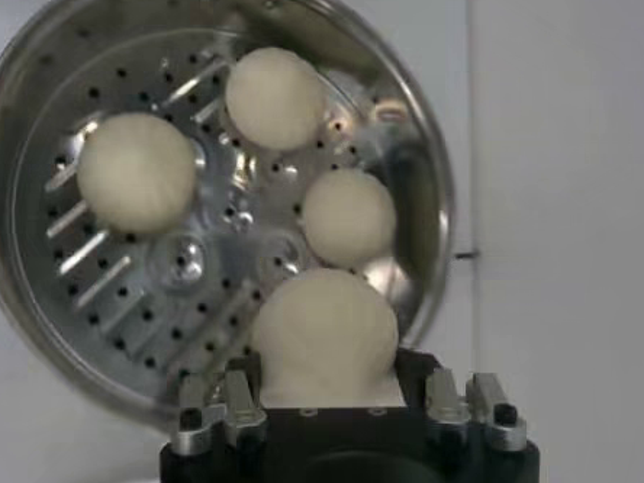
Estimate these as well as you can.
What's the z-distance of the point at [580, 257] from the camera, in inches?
19
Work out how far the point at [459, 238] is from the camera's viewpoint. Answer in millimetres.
616
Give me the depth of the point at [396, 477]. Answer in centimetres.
13
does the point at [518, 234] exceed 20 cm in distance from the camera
Yes
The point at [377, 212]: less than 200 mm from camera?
No
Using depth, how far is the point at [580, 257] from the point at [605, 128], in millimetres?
129
